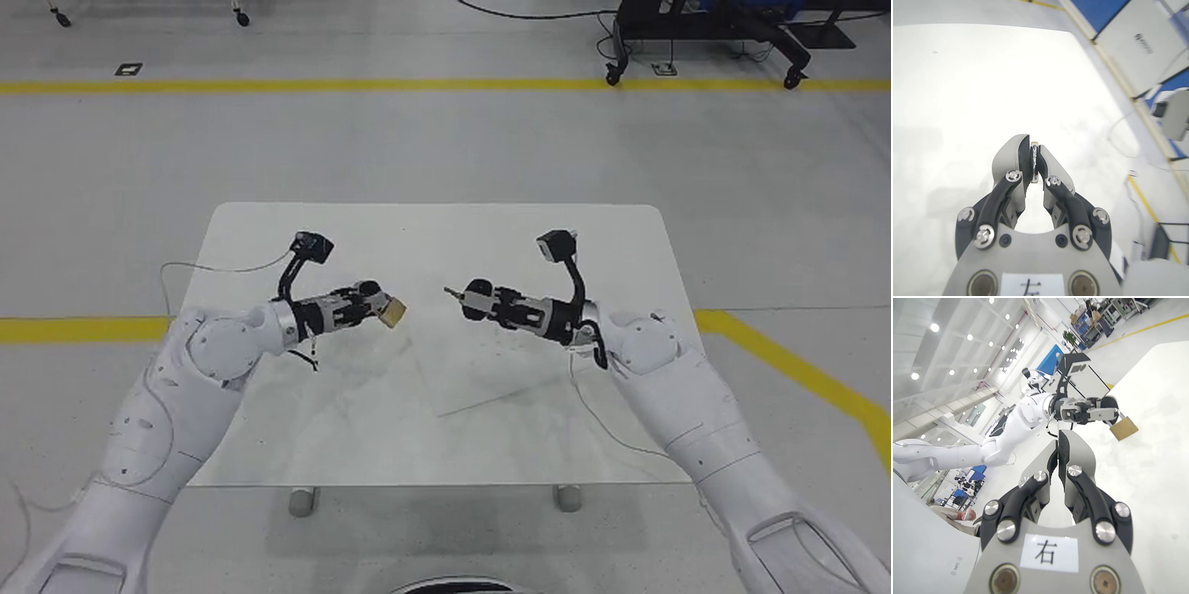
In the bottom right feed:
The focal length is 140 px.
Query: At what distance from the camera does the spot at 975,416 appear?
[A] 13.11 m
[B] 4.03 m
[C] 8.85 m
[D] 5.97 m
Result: D
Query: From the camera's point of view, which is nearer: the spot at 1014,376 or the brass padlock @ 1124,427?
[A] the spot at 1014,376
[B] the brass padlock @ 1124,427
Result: B
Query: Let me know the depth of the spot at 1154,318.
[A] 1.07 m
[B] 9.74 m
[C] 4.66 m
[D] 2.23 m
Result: D
